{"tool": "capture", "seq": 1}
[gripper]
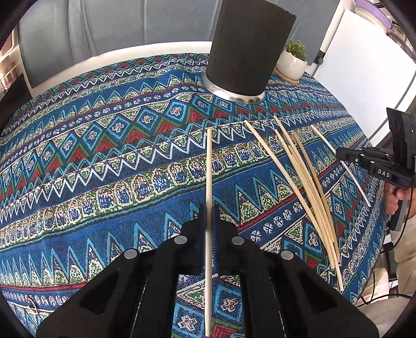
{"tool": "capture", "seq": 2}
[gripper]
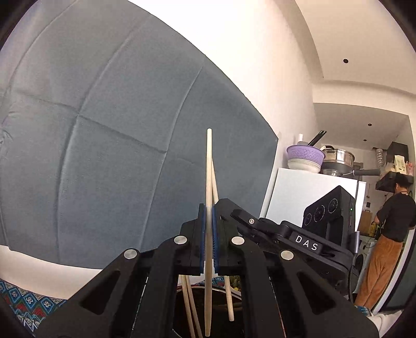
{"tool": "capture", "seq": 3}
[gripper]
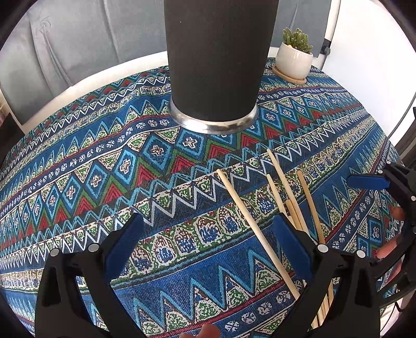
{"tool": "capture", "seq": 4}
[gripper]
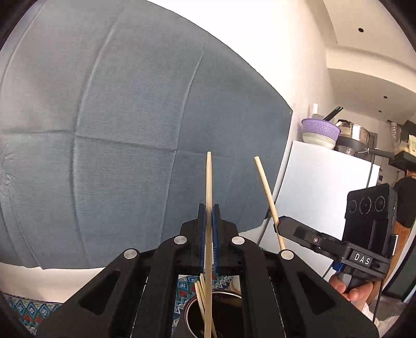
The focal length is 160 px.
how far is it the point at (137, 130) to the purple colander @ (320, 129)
772 mm
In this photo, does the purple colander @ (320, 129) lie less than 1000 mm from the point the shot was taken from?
Yes
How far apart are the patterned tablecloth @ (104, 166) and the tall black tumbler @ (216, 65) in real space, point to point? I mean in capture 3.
144 mm
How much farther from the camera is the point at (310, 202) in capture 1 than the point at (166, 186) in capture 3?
22 mm
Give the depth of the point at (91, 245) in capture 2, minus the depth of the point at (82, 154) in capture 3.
86 mm
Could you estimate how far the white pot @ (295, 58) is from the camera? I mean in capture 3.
218 mm
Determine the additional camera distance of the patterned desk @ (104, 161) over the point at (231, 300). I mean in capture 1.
42 mm
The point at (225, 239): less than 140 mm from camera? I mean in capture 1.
Yes
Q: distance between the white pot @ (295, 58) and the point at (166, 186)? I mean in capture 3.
317 mm
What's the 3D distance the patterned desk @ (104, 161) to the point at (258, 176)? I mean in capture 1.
160 mm
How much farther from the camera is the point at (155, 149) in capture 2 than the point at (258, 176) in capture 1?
163 mm
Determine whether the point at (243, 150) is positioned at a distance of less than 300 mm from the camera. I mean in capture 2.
No
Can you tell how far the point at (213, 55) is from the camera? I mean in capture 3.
102 mm
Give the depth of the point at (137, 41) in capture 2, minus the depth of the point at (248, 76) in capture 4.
-176 mm
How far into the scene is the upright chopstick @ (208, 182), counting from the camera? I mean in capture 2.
140 mm
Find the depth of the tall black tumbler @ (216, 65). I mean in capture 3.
109 mm
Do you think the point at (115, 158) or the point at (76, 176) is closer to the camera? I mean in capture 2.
The point at (76, 176)
